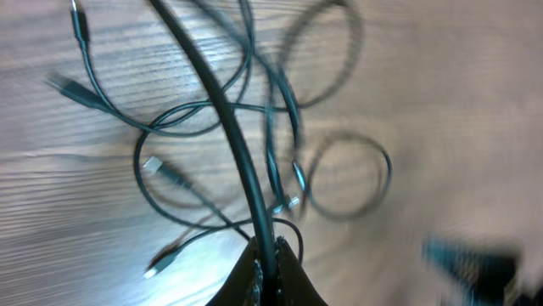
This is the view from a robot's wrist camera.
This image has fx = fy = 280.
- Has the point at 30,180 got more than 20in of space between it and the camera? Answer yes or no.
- no
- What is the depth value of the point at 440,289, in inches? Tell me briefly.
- That's 17.9in.
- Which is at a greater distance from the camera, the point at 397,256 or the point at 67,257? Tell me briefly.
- The point at 397,256 is further away.
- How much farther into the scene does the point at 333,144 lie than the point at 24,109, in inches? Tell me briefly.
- Just about 4.5in.
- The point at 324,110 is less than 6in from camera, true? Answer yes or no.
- no
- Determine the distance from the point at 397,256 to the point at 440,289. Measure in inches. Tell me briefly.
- I'd say 5.1in.
